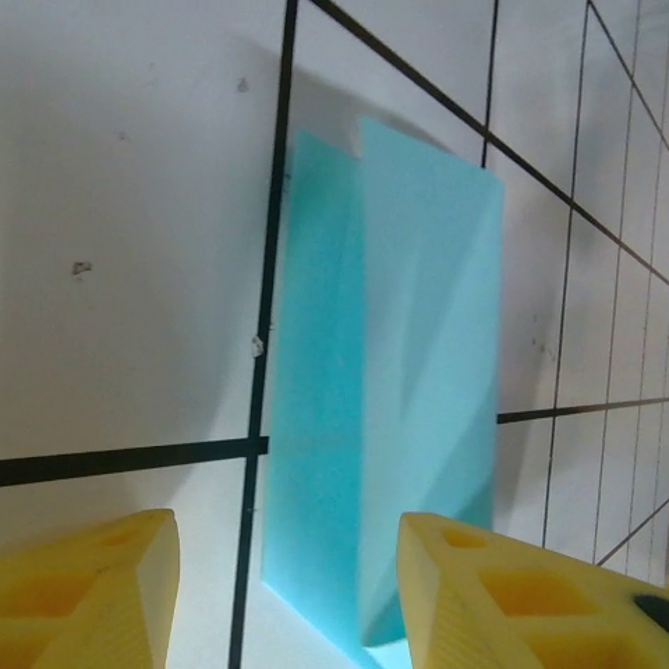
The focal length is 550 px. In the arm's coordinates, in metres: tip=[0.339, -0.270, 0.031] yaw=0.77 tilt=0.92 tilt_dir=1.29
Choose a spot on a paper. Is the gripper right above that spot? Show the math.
Paper: at (383, 414)
Spot straight below the gripper: (205, 508)
Offset right in the picture ≈ 0.028 m
Offset up in the picture ≈ 0.017 m
Picture right, in the arm's axes = (cos(yaw), sin(yaw)) = (cos(0.77), sin(0.77)) = (0.718, 0.696)
Picture up, in the arm's axes = (-sin(yaw), cos(yaw)) = (-0.696, 0.718)
Move = offset right * picture right + offset up * picture up = 0.028 * (0.718, 0.696) + 0.017 * (-0.696, 0.718) = (0.008, 0.032) m
Goal = tip + move = (0.339, -0.270) + (0.008, 0.032) = (0.347, -0.238) m
Distance to move = sqrt(0.008^2 + 0.032^2) = 0.033 m
Lined up (within 0.02 m)? 0.033 >= 0.02, so no
